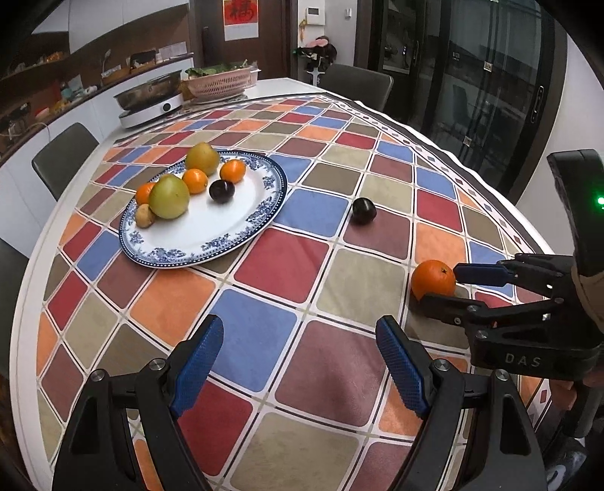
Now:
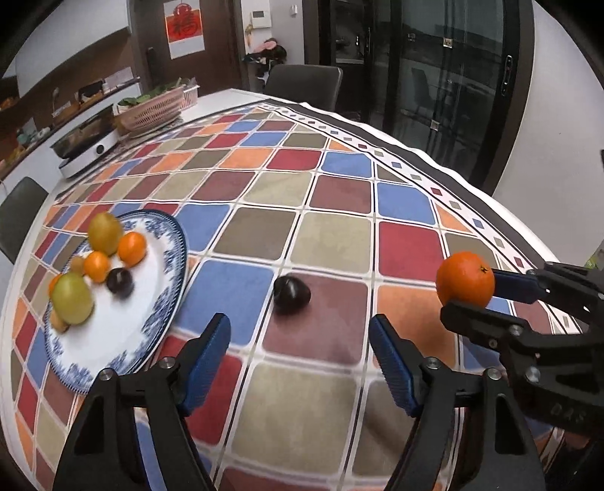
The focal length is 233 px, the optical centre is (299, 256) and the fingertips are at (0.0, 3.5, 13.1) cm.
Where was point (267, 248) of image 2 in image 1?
[342, 188]
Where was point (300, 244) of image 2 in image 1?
[365, 190]
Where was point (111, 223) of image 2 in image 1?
[213, 151]
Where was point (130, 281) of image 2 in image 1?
[233, 190]
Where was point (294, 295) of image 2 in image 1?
[368, 208]
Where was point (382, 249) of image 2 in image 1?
[419, 204]
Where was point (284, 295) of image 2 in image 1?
[360, 208]
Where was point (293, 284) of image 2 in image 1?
[367, 202]
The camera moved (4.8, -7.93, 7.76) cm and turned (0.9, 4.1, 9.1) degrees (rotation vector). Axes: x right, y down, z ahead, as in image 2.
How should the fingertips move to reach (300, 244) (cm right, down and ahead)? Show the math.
In image 1: (365, 190)
Lens distortion: too large to triangulate
Depth by eye ≈ 20.5 cm
Right of the camera = (x - centre x) · depth / focal length = (300 - 299) · 20.5 / 233 = 0.1 cm
Down from the camera = (y - centre y) · depth / focal length = (244 - 256) · 20.5 / 233 = -1.1 cm
From the fingertips = (right, down, depth) - fingertips = (0.1, -1.1, 20.5) - (0.0, 3.5, 13.1) = (0.1, -4.6, 7.4) cm
Would closing now pinch that exact spot? no
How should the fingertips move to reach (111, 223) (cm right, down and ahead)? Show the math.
In image 1: (213, 151)
Lens distortion: too large to triangulate
Depth by eye ≈ 18.9 cm
Right of the camera ≈ -20.4 cm
Down from the camera ≈ -3.6 cm
From the fingertips = (right, down, depth) - fingertips = (-20.4, -3.6, 18.9) - (0.0, 3.5, 13.1) = (-20.4, -7.1, 5.8) cm
Would closing now pinch that exact spot? no
